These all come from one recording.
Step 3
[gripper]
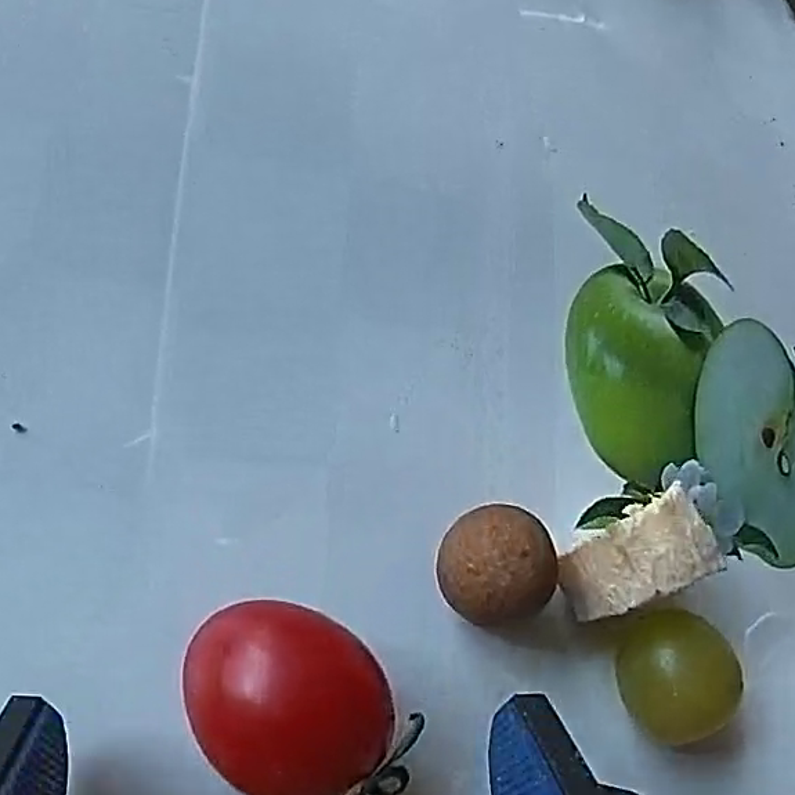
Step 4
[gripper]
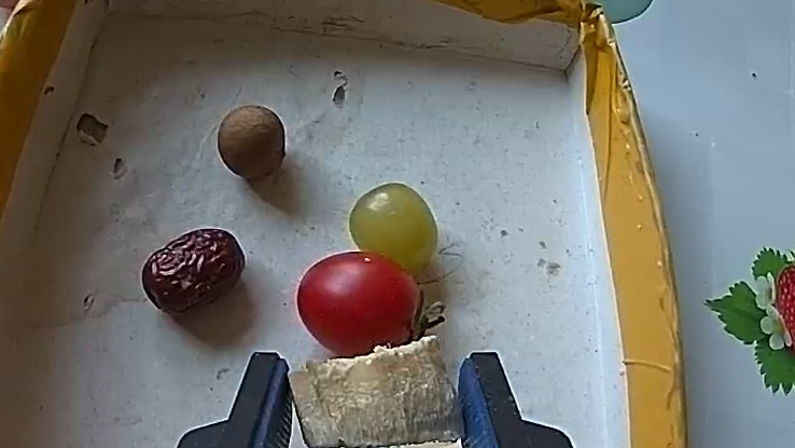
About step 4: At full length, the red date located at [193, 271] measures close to 1.2 inches.
